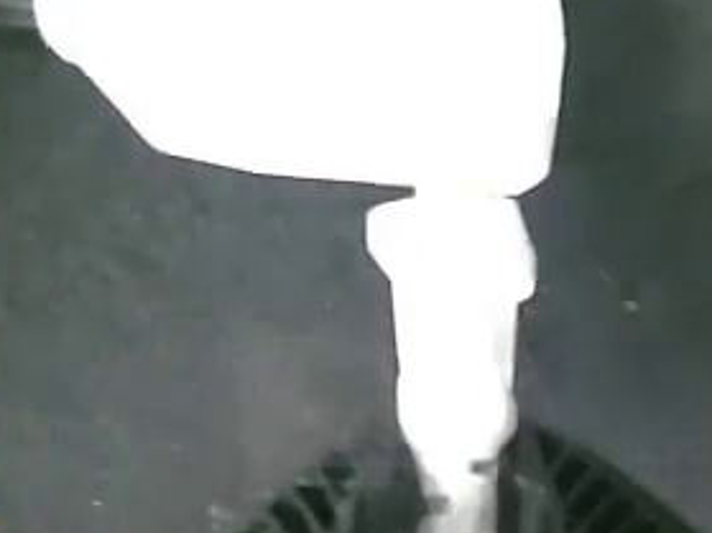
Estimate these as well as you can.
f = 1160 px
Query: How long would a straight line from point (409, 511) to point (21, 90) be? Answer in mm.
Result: I'd say 78 mm.
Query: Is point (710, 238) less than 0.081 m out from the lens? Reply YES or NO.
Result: NO.
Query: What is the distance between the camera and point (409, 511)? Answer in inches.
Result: It's 5.0 in away.
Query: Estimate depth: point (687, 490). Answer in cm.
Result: Point (687, 490) sits about 17.0 cm away.
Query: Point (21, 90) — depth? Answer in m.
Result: It's roughly 0.162 m from the lens.
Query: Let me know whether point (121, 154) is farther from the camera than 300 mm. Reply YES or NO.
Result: NO.
